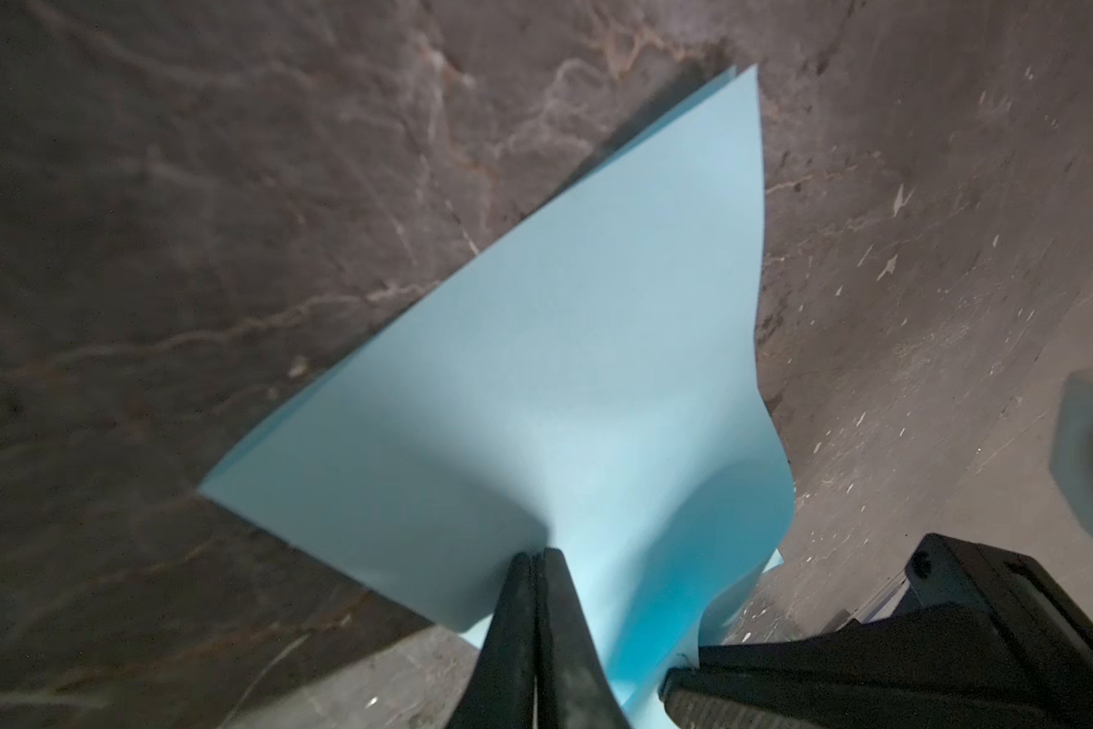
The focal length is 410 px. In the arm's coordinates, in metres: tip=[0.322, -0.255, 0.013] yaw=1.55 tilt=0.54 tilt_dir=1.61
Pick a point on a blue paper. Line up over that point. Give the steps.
Blue paper: at (552, 411)
Going straight down, the gripper lands at: (525, 569)
Gap right in the picture ≈ 0.004 m
Gap up in the picture ≈ 0.042 m
Picture right, in the arm's axes = (cos(yaw), sin(yaw)) = (cos(1.55), sin(1.55)) = (0.021, 1.000)
Picture up, in the arm's axes = (-sin(yaw), cos(yaw)) = (-1.000, 0.021)
Move = gap right × picture right + gap up × picture up = 0.004 × (0.021, 1.000) + 0.042 × (-1.000, 0.021) = (-0.042, 0.005) m
Goal = tip + move = (0.322, -0.255) + (-0.042, 0.005) = (0.280, -0.250) m
Distance to move = √((-0.042)² + 0.005²) = 0.042 m
Already lined up (within 0.02 m)? 0.042 ≥ 0.02, so no
